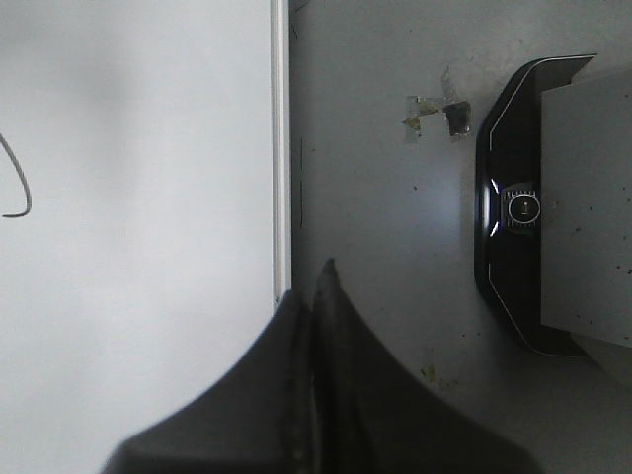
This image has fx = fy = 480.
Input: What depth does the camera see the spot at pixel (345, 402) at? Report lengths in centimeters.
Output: Approx. 7.8 centimeters
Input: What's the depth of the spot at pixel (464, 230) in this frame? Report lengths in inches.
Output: Approx. 39.0 inches
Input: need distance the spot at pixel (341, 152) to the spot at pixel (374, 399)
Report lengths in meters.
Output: Approx. 0.989 meters
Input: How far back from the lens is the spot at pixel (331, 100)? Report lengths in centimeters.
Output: Approx. 105.3 centimeters
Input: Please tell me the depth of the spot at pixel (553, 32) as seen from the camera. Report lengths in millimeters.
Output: Approx. 948 millimeters
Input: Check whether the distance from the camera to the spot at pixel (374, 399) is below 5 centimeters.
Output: No
